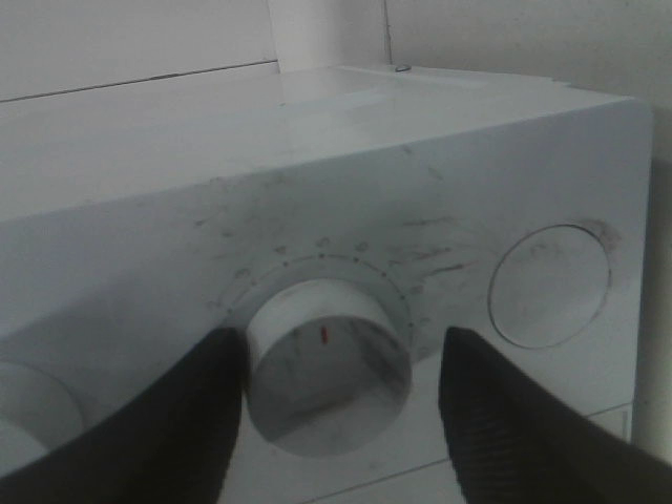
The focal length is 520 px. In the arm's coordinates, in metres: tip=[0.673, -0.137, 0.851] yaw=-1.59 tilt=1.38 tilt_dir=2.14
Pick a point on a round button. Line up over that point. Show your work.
Round button: at (548, 284)
Spot straight below the gripper: (336, 367)
Error right in the picture: about -0.010 m, after correcting for the viewing angle (in raw pixels, the point is right of the landing spot)
Error up in the picture: about -0.002 m
Picture right, in the arm's axes = (cos(yaw), sin(yaw)) = (cos(-1.59), sin(-1.59)) = (-0.019, -1.000)
Picture up, in the arm's axes = (-sin(yaw), cos(yaw)) = (1.000, -0.019)
Move = error right * picture right + error up * picture up = -0.010 * (-0.019, -1.000) + (-0.002) * (1.000, -0.019) = (-0.002, 0.010) m
Goal = tip + move = (0.673, -0.137) + (-0.002, 0.010) = (0.671, -0.127) m
Distance to move = sqrt((-0.002)^2 + 0.010^2) = 0.010 m
Lined up already (within 0.02 m)? 0.010 < 0.02, so yes
